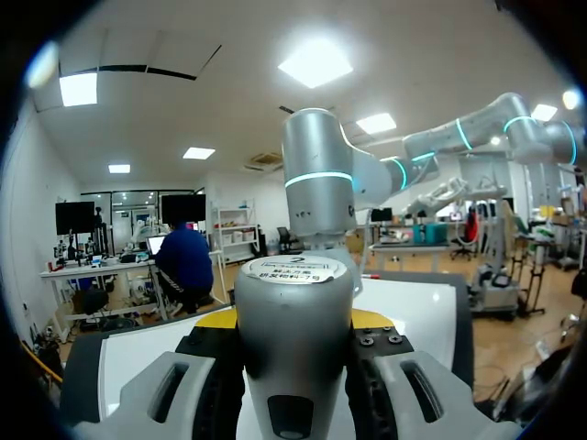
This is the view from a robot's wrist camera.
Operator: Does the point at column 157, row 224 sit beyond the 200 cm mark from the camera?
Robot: Yes.
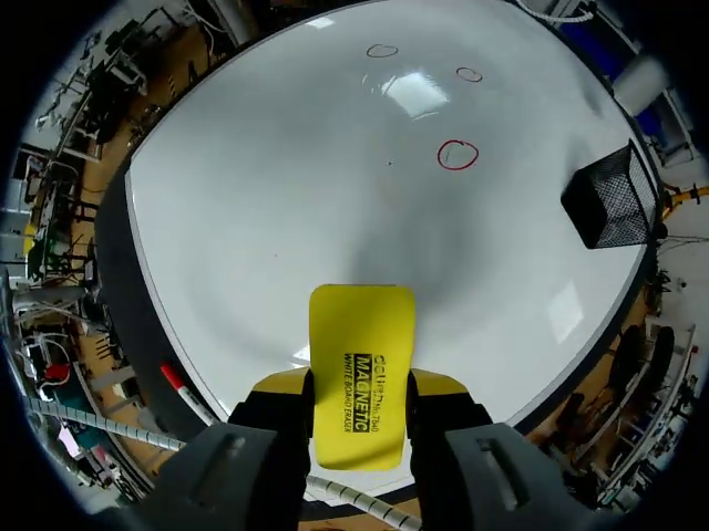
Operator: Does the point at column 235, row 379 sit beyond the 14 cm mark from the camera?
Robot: Yes.
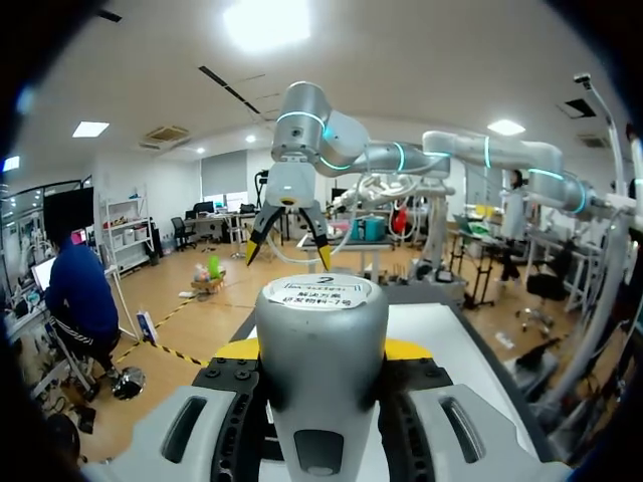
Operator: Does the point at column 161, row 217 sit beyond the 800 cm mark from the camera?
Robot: No.
